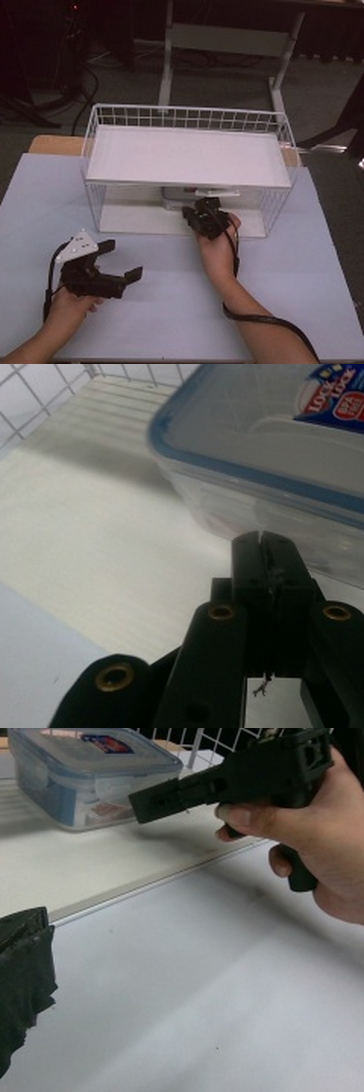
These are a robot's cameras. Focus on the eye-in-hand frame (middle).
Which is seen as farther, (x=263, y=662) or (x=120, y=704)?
(x=263, y=662)

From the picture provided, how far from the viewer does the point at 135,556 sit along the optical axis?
0.506 feet

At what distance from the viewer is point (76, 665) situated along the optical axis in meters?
0.149

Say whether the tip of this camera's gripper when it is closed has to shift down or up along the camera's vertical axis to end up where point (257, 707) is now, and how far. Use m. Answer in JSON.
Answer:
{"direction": "down", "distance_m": 0.045}

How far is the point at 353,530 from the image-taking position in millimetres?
80

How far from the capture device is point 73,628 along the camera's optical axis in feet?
0.473

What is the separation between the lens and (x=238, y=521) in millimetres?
102

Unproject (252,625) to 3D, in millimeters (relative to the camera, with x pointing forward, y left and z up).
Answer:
(77, -17, -19)

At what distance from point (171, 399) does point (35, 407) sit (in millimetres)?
203

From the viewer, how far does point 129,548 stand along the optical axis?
0.157 metres

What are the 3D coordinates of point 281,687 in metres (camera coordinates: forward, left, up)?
(0.092, -0.029, -0.041)

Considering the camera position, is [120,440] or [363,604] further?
[120,440]

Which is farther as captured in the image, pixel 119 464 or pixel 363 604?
pixel 119 464

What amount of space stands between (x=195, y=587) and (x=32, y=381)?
27.3 centimetres

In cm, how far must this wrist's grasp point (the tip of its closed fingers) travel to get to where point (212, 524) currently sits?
3.3

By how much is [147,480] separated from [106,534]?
37mm

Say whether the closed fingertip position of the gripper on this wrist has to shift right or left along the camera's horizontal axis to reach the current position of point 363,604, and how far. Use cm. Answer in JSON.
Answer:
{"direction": "right", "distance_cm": 4.1}

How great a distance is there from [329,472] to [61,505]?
5.75 inches

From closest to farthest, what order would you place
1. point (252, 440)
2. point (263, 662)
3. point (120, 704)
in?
point (120, 704)
point (263, 662)
point (252, 440)

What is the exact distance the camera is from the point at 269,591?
0.249 ft

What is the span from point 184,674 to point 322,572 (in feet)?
0.222

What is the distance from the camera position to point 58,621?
16.5 centimetres

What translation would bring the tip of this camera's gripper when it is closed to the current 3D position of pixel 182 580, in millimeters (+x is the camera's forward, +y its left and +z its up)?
(30, 23, -8)

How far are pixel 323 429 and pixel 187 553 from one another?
0.076 meters

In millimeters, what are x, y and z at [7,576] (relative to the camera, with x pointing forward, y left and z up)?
(171, 83, -15)

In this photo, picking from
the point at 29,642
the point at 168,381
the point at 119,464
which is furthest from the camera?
the point at 168,381

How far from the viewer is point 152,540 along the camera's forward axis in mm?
156
